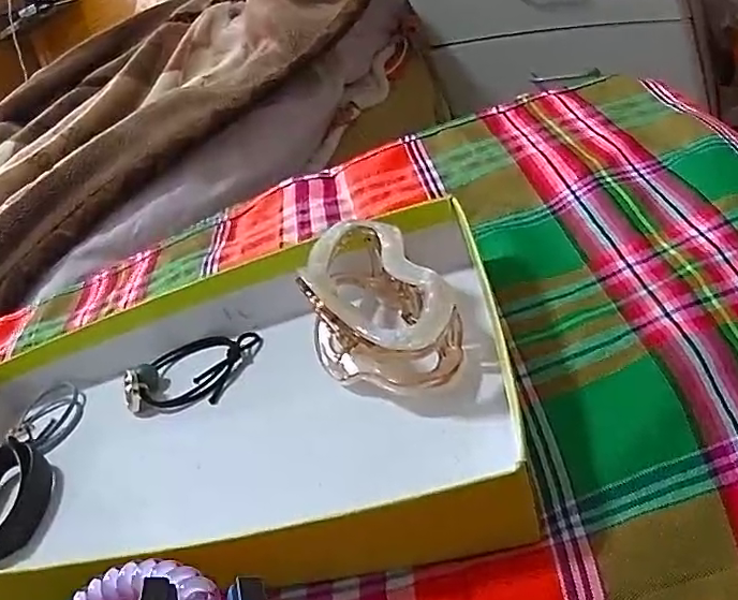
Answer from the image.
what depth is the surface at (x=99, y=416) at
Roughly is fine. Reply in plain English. Around 298 mm.
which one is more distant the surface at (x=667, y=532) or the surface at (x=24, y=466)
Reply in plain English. the surface at (x=24, y=466)
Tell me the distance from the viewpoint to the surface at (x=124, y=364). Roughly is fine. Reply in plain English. Depth: 323 mm.
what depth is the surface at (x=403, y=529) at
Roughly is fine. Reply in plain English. It's 168 mm away.
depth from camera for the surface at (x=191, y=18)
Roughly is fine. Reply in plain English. 1134 mm.
